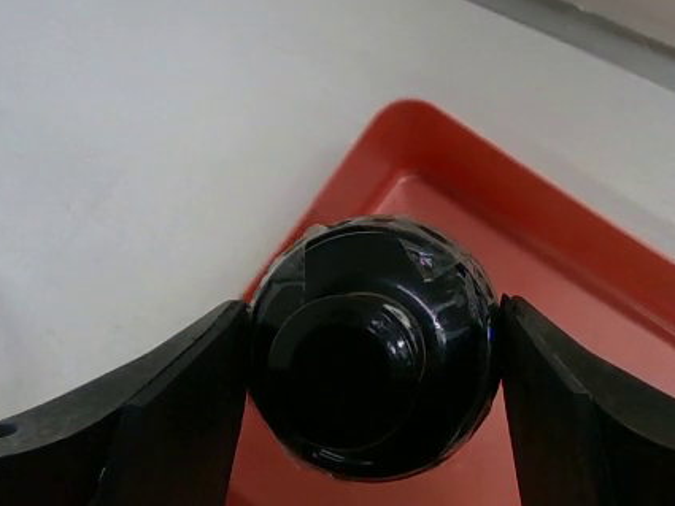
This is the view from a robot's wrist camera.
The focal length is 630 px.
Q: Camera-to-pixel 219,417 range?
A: 123 mm
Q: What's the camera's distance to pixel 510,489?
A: 233 mm
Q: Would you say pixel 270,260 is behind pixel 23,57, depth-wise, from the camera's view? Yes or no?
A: no
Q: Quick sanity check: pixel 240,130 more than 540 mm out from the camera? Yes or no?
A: no
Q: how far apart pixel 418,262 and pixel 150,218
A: 190 mm
